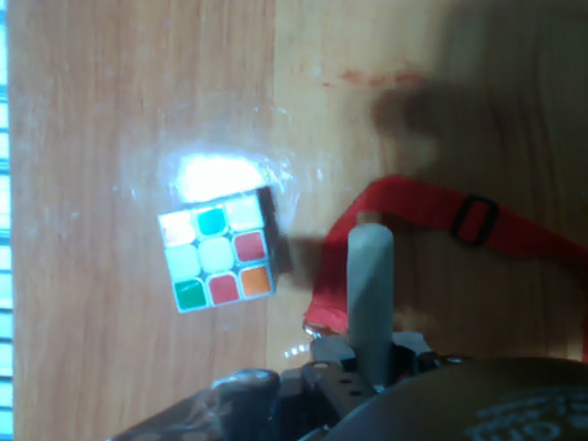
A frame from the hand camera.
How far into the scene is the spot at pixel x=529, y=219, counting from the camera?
36.5 centimetres
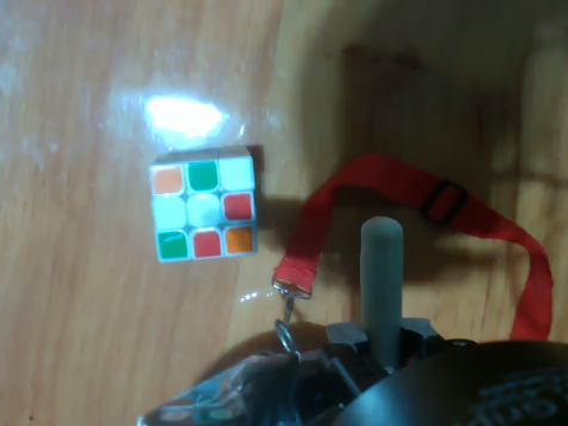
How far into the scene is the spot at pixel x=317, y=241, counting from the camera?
35.3 centimetres
